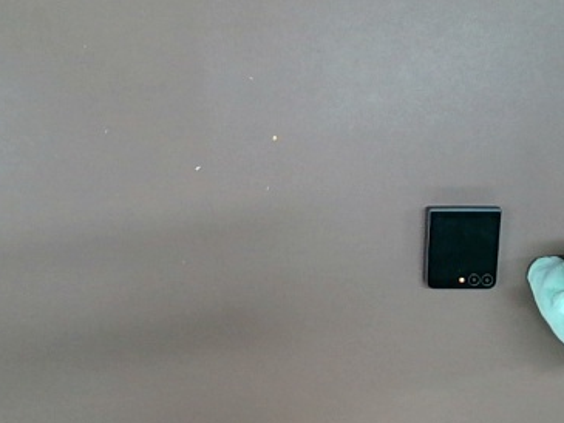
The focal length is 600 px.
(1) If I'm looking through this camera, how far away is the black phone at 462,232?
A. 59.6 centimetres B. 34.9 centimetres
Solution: A.
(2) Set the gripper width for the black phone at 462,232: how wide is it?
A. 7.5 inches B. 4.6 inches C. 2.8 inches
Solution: C.
